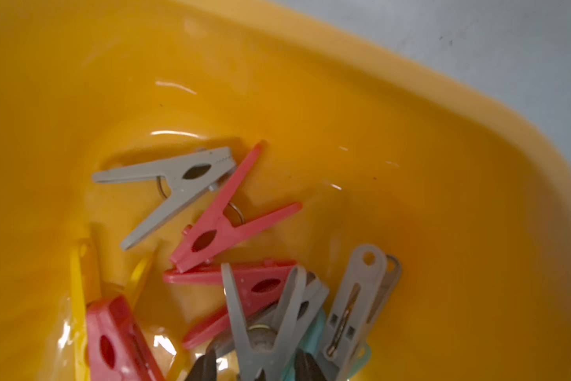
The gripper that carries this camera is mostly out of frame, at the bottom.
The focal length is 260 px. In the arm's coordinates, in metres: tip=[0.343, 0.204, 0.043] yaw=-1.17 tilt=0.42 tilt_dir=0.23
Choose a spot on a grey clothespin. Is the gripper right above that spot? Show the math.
Grey clothespin: at (269, 328)
Going straight down, the gripper lands at: (258, 368)
Error right in the image ≈ 0.005 m
Error up in the image ≈ 0.011 m
Image right, in the arm's axes = (cos(yaw), sin(yaw)) = (cos(-1.17), sin(-1.17)) = (0.390, -0.921)
Image up, in the arm's axes = (-sin(yaw), cos(yaw)) = (0.921, 0.390)
Move = error right × image right + error up × image up = 0.005 × (0.390, -0.921) + 0.011 × (0.921, 0.390) = (0.012, 0.000) m
Target = tip + move = (0.343, 0.204) + (0.012, 0.000) = (0.355, 0.204) m
Length of the move = √(0.012² + 0.000²) = 0.012 m
Lined up (within 0.02 m)? 0.012 < 0.02, so yes
